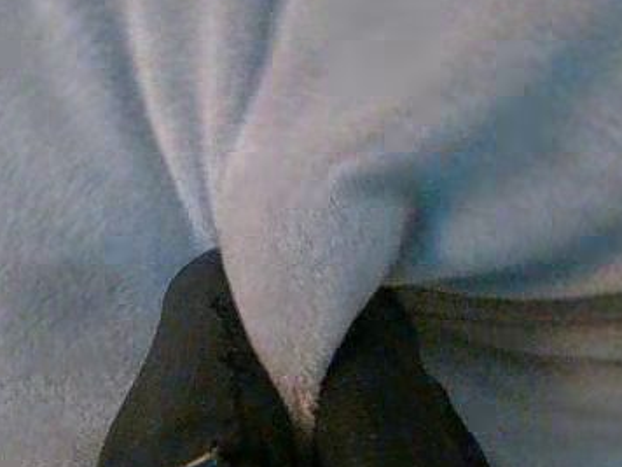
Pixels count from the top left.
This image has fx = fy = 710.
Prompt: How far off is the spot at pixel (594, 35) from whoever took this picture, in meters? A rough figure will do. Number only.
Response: 0.07

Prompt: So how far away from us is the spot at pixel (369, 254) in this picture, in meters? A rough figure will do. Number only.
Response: 0.07

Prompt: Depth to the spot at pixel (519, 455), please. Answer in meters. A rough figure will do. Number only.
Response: 0.10

